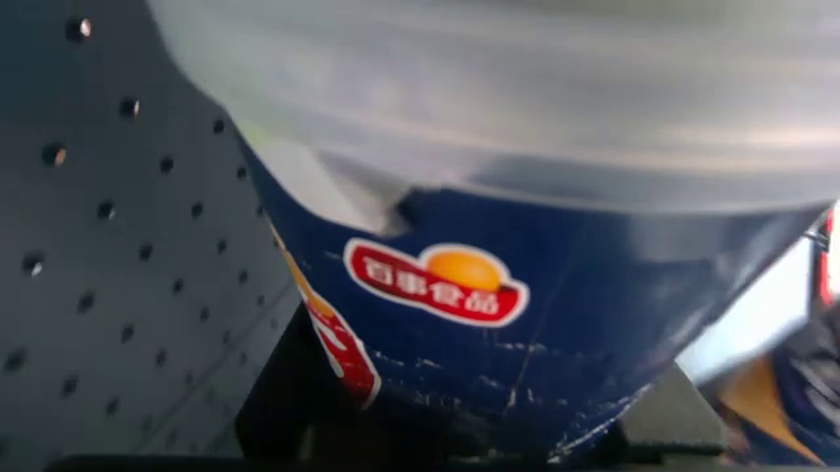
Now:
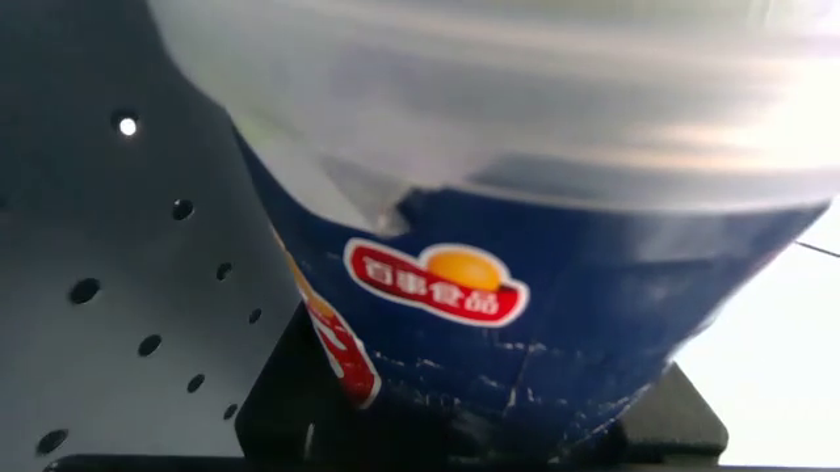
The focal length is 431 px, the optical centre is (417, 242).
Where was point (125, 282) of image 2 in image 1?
[183, 170]
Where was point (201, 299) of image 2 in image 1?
[224, 192]
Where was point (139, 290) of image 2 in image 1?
[190, 177]
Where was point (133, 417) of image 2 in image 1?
[182, 261]
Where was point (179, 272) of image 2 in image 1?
[212, 170]
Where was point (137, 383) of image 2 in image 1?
[186, 238]
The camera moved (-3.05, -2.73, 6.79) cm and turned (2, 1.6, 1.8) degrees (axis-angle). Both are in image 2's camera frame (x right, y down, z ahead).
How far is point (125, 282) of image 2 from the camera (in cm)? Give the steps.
Match in image 1: (183, 170)
Lens distortion: small
With the camera's turn undone = (183, 170) rotated by (-2, -1.6, -1.8) degrees = (166, 192)
Parallax in y = 192 − 282 = -90 px
Pixels from centre = 192 − 242 = -50 px
Depth = (focal length × move down − pixels from centre × move ahead) / parallax = (431 × (-2.73) − (-50) × 6.79) / (-90) = (-1176.63 − (-339.5)) / (-90) = -837.13 / (-90) = 9.3 cm
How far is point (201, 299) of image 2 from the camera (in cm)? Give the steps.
Match in image 1: (224, 192)
Lens distortion: small
With the camera's turn undone = (224, 192) rotated by (-2, -1.6, -1.8) degrees = (209, 213)
Parallax in y = 213 − 299 = -86 px
Pixels from centre = 213 − 242 = -29 px
Depth = (focal length × move down − pixels from centre × move ahead) / parallax = (431 × (-2.73) − (-29) × 6.79) / (-86) = (-1176.63 − (-196.91)) / (-86) = -979.72 / (-86) = 11.4 cm
